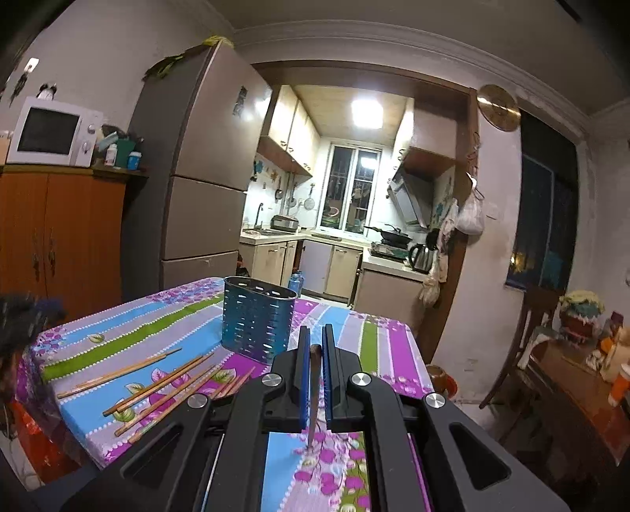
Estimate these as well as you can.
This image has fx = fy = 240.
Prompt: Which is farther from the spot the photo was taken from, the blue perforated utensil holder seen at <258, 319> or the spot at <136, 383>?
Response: blue perforated utensil holder seen at <258, 319>

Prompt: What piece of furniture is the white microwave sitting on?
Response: A brown wooden cabinet

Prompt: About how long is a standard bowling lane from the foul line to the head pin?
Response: It is 60 feet, or about 18.3 metres, long.

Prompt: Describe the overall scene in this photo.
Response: A dining area with a table under a colourful striped, floral cloth opens onto a small, lit kitchen with pale cabinets and a window. A tall refrigerator and a wooden cabinet stand on the left, and a cluttered wooden table is on the right. A black two-jawed gripper reaches in from the bottom, holding a slim brown object.

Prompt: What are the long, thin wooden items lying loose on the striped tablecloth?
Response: They are chopsticks.

